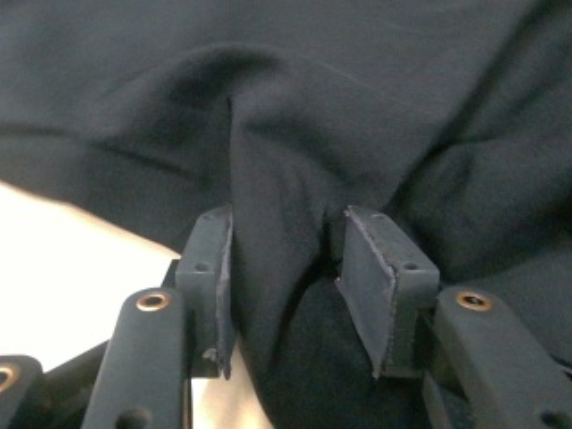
> depth of the dark cloth at (322,108)
A rough figure will do.
Its depth is about 129 mm.
> Need the closer of the point at (277,84) and the point at (379,218) to the camera.
The point at (379,218) is the nearer one.
> Which of the two, the point at (170,75) or the point at (117,294), is further from the camera?
That would be the point at (170,75).
> Determine the distance from the point at (117,294) to the dark cloth at (322,108). A rough figure will do.
I get 86 mm.
